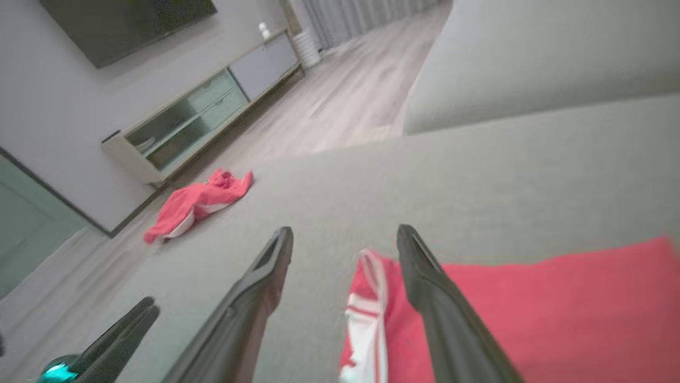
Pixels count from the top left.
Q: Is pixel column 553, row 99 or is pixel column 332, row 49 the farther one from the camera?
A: Pixel column 332, row 49.
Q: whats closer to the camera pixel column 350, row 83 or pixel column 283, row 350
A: Pixel column 283, row 350.
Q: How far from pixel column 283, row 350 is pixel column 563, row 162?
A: Approximately 315 mm.
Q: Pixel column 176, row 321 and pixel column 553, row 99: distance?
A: Approximately 649 mm.
